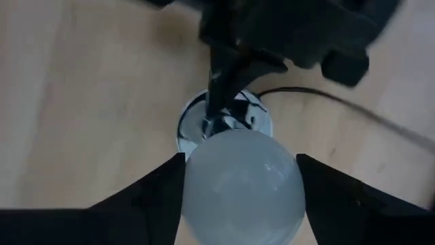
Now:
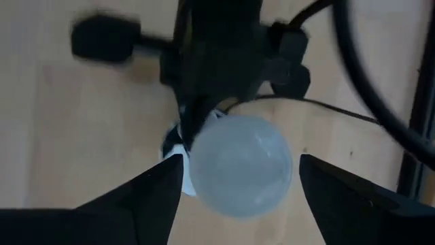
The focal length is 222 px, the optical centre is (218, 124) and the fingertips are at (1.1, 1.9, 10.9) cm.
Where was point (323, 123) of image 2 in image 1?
[358, 130]
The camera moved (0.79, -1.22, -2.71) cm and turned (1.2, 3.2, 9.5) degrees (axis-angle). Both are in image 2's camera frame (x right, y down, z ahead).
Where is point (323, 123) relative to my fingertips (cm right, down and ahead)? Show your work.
Match in image 1: (358, 130)
Lens distortion: small
Without the rotation = (358, 130) rotated by (-1.2, -3.2, -9.5) degrees = (341, 113)
Parallax in x = 341 − 323 = 18 px
Pixels from centre = 341 − 218 = 123 px
Depth = (focal length × move right − pixels from centre × move ahead) ÷ parallax = (222 × 0.79 − 123 × (-2.71)) ÷ 18 = (175.38 − (-333.33)) ÷ 18 = 508.71 ÷ 18 = 28.3 cm
Right of the camera = (x − centre x) × depth ÷ focal length = (323 − 218) × 28.3 ÷ 222 = 13.4 cm
Down from the camera = (y − centre y) × depth ÷ focal length = (123 − 124) × 28.3 ÷ 222 = -0.1 cm
From the fingertips = (right, down, depth) − fingertips = (13.4, -0.1, 28.3) − (1.1, 1.9, 10.9) = (12.3, -2.0, 17.4) cm
Between the fingers? no
